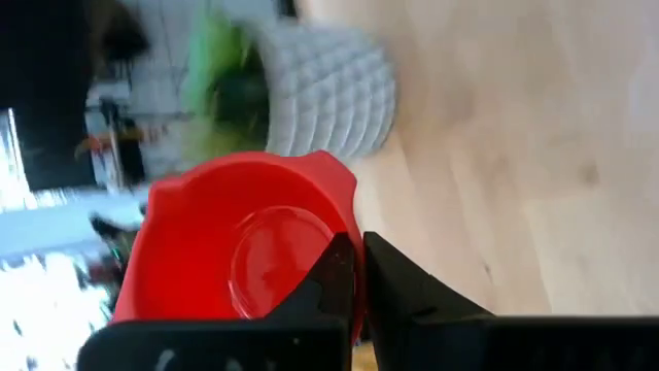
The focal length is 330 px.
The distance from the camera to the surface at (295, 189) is 12 cm.
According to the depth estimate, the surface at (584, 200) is 19 cm from the camera.
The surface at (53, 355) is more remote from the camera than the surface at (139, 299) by 289 cm.
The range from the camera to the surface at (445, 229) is 28 cm.
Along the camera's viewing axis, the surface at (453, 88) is 25 cm out.
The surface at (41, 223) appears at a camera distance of 250 cm.
